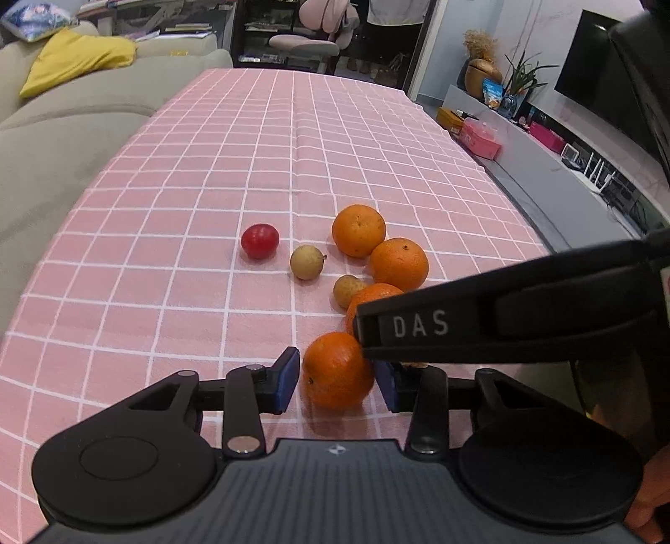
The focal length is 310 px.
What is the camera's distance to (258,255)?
24.1cm

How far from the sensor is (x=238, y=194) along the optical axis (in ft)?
0.996

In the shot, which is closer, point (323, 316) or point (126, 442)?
point (126, 442)

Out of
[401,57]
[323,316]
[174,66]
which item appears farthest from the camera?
[401,57]

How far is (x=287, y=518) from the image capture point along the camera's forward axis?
0.133ft

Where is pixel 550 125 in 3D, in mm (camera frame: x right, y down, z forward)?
(1437, -1035, 1559)

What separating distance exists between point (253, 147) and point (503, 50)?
261.3 centimetres

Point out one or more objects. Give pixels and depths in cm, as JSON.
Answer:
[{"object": "red cherry tomato", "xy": [260, 239], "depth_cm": 23.7}, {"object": "pink checked tablecloth", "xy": [293, 138], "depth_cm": 42.2}]

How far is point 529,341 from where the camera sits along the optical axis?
0.175 ft

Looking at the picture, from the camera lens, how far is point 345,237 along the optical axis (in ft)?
0.829

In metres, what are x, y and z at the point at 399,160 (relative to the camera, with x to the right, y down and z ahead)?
(0.092, -0.177, 0.438)

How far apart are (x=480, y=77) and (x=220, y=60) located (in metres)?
1.873

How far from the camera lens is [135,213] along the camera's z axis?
0.258 m

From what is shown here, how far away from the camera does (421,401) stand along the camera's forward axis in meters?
0.080

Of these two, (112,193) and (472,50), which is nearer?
(112,193)

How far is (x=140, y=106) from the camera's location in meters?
0.497

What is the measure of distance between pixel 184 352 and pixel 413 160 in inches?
16.51

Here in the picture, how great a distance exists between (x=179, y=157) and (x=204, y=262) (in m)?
0.198
